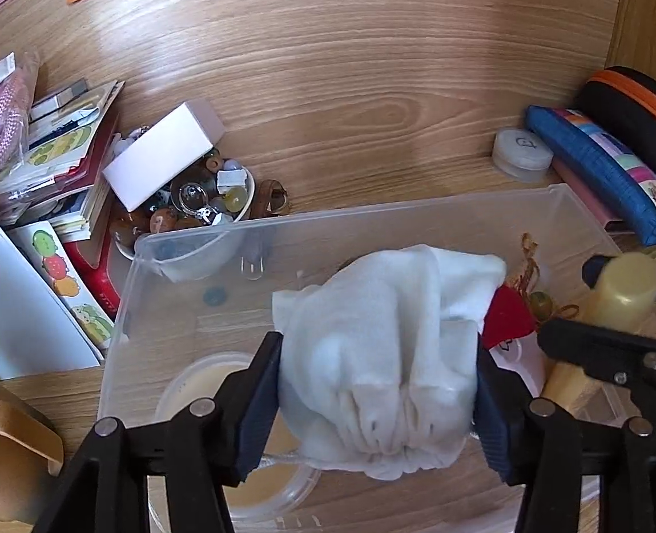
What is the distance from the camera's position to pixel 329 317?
10.7 centimetres

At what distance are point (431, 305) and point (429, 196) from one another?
0.722 feet

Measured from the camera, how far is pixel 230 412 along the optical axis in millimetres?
81

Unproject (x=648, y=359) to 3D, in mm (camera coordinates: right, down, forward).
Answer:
(99, 32, 73)

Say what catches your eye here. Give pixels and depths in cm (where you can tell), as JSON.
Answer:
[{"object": "round lidded tub", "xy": [204, 383], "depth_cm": 12.9}, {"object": "red charm", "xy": [507, 315], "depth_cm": 13.9}, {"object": "white box", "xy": [164, 155], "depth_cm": 18.7}, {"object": "white drawstring cloth pouch", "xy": [387, 338], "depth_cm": 10.1}, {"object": "clear plastic bin", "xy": [318, 229]}, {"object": "blue pouch", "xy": [610, 172], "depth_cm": 22.2}]

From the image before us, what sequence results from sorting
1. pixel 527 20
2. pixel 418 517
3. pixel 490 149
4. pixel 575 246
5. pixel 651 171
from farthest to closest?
1. pixel 490 149
2. pixel 527 20
3. pixel 651 171
4. pixel 575 246
5. pixel 418 517

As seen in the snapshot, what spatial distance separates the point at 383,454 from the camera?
0.306 ft

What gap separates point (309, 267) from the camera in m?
0.208

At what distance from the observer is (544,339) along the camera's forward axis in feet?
0.368

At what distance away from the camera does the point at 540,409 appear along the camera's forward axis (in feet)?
0.222

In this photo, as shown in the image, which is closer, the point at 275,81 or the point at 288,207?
the point at 275,81

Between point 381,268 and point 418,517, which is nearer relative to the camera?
point 381,268

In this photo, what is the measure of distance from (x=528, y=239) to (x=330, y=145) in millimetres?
183

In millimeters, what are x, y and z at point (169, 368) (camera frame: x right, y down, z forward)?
(-105, 66, 207)

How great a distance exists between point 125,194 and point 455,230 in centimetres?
20.5

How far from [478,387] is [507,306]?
2.75 inches

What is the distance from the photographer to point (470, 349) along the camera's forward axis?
95mm

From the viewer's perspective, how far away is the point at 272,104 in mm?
253
